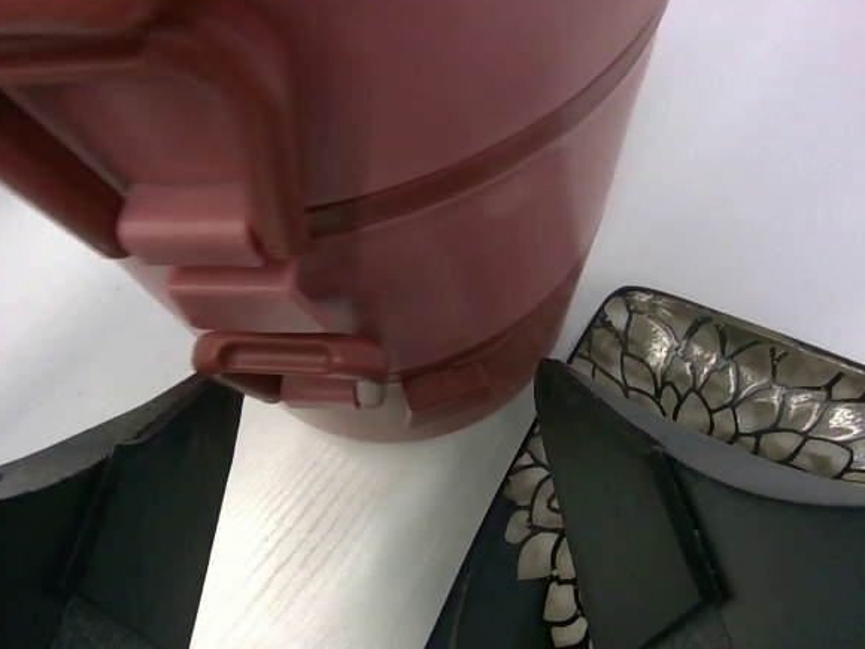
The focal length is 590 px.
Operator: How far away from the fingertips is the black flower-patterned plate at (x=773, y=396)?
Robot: 0.148 metres
